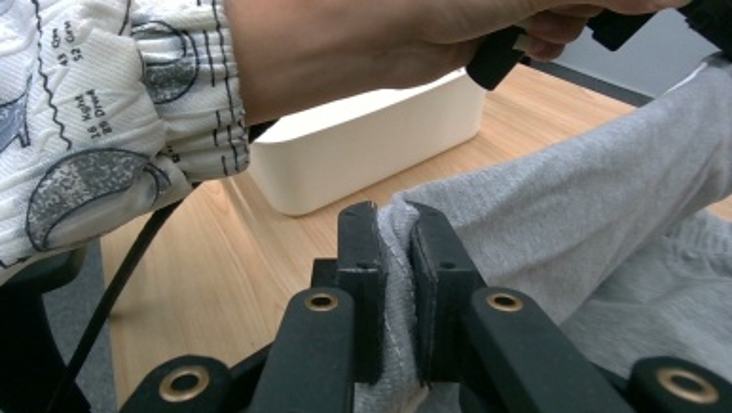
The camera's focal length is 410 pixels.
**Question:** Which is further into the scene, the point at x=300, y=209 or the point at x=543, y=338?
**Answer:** The point at x=300, y=209.

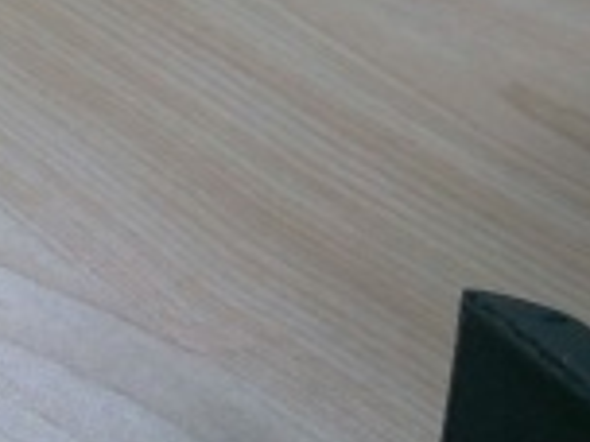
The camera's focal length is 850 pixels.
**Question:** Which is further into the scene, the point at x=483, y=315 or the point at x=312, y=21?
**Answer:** The point at x=312, y=21.

